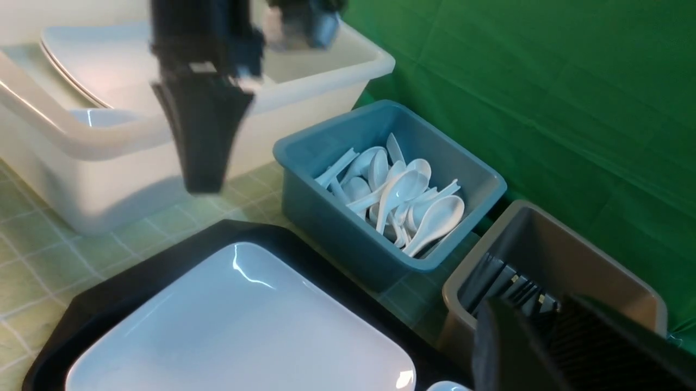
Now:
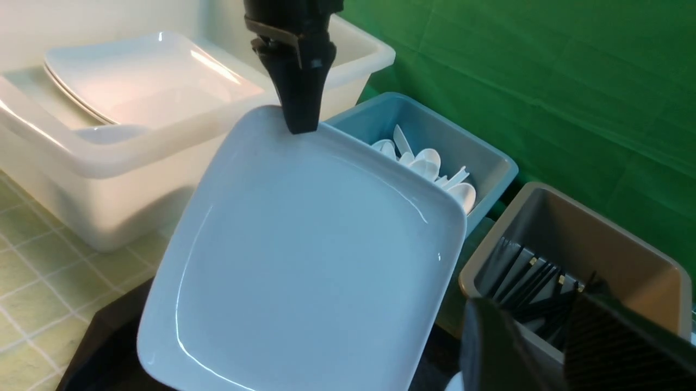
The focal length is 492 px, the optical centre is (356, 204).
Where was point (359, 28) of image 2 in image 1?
[361, 34]
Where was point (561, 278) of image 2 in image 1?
[541, 297]
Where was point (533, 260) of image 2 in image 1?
[514, 278]
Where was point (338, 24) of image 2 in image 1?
[341, 27]
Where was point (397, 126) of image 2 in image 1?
[391, 134]
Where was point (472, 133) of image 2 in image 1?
[464, 148]
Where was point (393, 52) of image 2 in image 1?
[393, 61]
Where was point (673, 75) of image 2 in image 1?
[665, 107]
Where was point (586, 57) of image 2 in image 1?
[582, 83]
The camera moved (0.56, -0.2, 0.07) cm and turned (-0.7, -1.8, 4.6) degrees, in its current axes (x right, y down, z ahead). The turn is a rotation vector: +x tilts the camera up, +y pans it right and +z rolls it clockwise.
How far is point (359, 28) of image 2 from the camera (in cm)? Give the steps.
Same point in image 1: (361, 34)
Lens distortion: small
Without the rotation = (361, 34) rotated by (0.7, 1.8, -4.6) degrees = (363, 27)
Parallax in x = 363 - 359 = 4 px, too small to triangulate
Estimated depth ≈ 76.6 cm
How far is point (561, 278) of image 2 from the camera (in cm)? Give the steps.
Same point in image 1: (541, 297)
Lens distortion: small
Without the rotation = (541, 297) rotated by (0.7, 1.8, -4.6) degrees = (565, 276)
Parallax in x = 565 - 561 = 4 px, too small to triangulate
Estimated depth ≈ 67.1 cm
